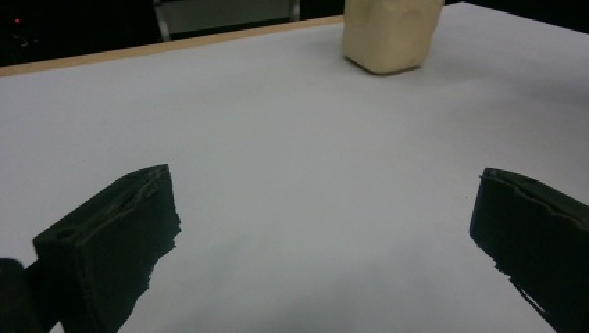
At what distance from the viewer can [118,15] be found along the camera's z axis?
137.6 centimetres

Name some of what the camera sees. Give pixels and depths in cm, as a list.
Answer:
- cup [392,32]: 30.2 cm

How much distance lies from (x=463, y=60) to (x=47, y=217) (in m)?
0.443

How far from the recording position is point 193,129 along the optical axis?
0.842ft

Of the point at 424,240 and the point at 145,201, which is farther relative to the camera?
the point at 424,240

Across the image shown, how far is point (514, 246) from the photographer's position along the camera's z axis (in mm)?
74

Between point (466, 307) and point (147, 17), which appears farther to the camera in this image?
point (147, 17)

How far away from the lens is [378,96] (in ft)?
0.995

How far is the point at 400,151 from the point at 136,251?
20.8cm

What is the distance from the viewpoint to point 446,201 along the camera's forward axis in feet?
0.648

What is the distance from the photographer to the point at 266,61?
36.6 centimetres

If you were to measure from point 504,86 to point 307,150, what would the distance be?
24.6cm

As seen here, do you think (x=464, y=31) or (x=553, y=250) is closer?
(x=553, y=250)

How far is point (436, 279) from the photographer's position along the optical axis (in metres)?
0.157

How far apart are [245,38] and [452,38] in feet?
0.985

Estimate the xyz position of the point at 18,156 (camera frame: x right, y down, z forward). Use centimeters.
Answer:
(-21.0, -0.8, 22.8)

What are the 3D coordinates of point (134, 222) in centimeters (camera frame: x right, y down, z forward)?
(-3.8, 1.3, 7.0)

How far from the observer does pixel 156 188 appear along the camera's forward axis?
3.11 inches
